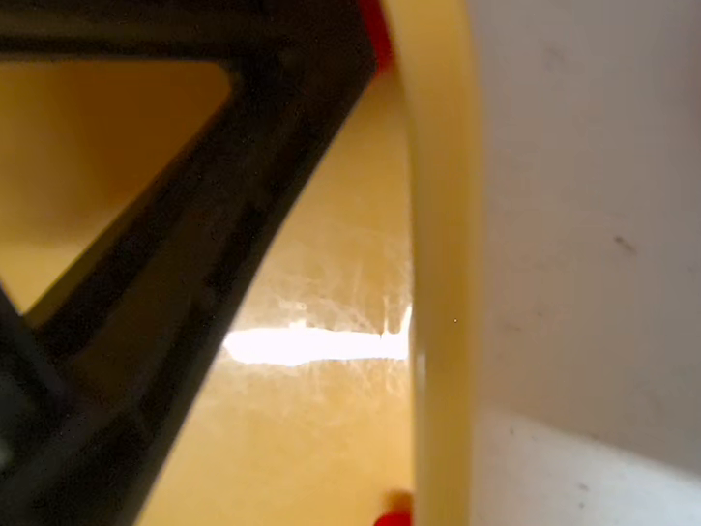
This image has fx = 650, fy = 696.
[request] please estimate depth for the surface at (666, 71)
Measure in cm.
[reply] That's 8.9 cm.
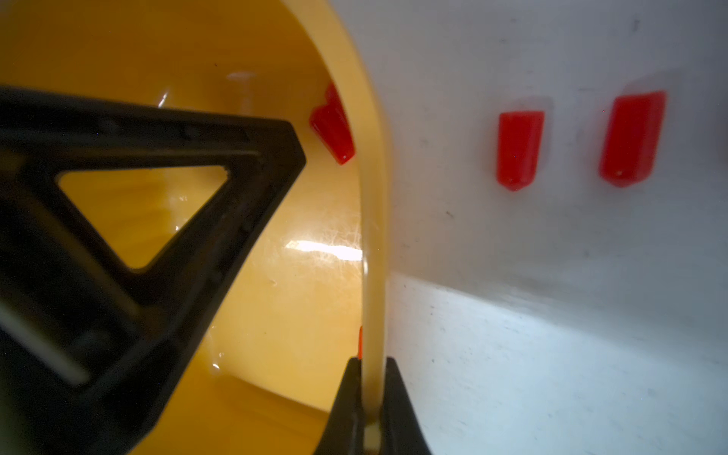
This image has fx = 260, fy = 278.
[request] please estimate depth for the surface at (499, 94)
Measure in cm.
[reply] That's 8.7 cm.
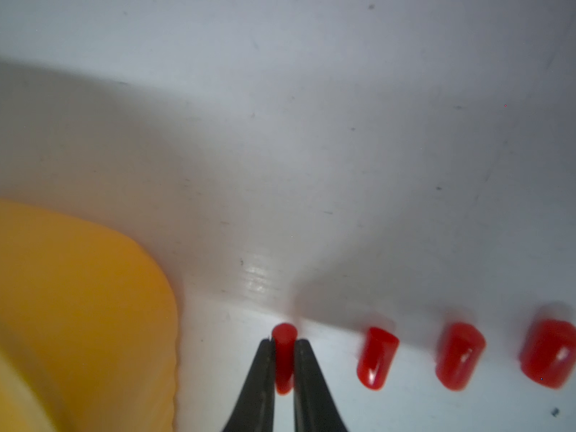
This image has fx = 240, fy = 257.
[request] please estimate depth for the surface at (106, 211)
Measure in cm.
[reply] That's 10.7 cm.
